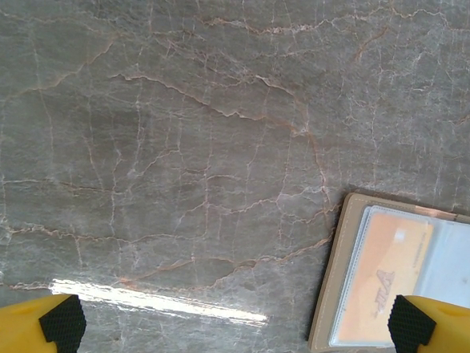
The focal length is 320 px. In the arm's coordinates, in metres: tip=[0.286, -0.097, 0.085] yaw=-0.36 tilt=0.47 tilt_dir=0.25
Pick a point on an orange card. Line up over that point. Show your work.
Orange card: at (395, 241)
Going straight down, the gripper lands at: (181, 236)
Gap right in the picture: about 0.133 m
Gap up in the picture: about -0.018 m
Picture right, in the arm's axes = (cos(yaw), sin(yaw)) = (cos(-0.36), sin(-0.36)) = (0.936, -0.352)
Picture up, in the arm's axes = (-sin(yaw), cos(yaw)) = (0.352, 0.936)
Move = gap right * picture right + gap up * picture up = 0.133 * (0.936, -0.352) + (-0.018) * (0.352, 0.936) = (0.118, -0.064) m
Goal = tip + move = (0.286, -0.097) + (0.118, -0.064) = (0.404, -0.161) m
Distance to move = sqrt(0.118^2 + (-0.064)^2) = 0.134 m
Already lined up (within 0.02 m)? 0.134 >= 0.02, so no
